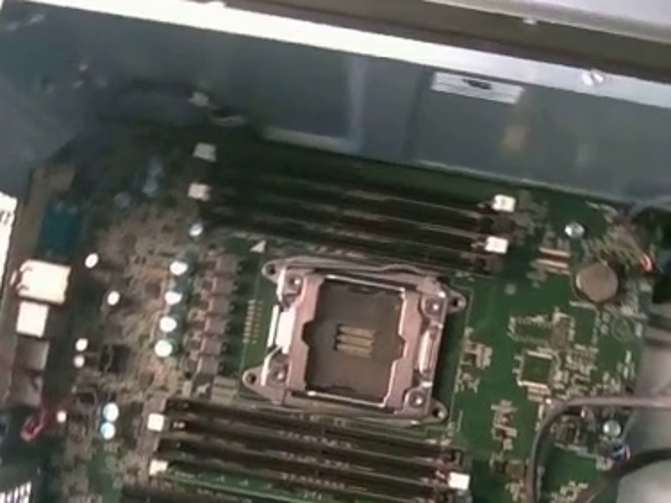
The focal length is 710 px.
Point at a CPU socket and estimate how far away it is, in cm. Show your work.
Position in the image: (357, 329)
Edge pixels: (270, 329), (438, 347)
Span in pixels = sqrt((438 - 270)^2 + (347 - 329)^2) = 169 px
True span: about 8.4 cm
Distance = focal length * true span / span in pixels = 710 * 8.4 / 169 = 35.3 cm
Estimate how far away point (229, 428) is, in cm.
35.2
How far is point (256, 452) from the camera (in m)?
0.352
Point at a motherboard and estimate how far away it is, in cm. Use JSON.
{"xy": [318, 346], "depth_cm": 35.1}
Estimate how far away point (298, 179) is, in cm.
35.5
